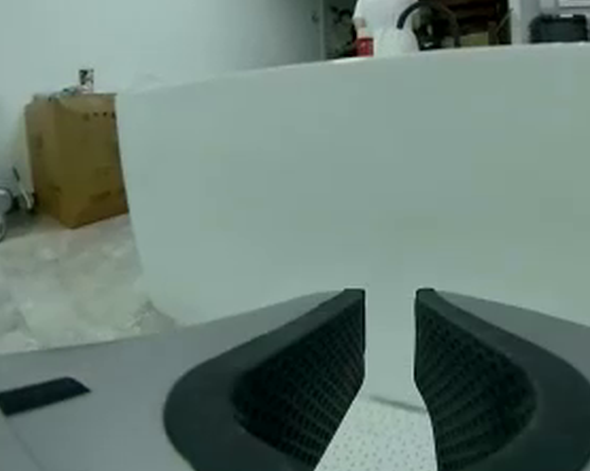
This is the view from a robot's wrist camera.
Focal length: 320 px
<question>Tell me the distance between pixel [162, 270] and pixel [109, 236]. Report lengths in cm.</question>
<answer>~84 centimeters</answer>
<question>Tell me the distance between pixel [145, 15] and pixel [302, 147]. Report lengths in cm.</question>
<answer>~270 centimeters</answer>
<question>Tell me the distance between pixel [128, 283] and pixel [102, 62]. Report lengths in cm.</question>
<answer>~195 centimeters</answer>
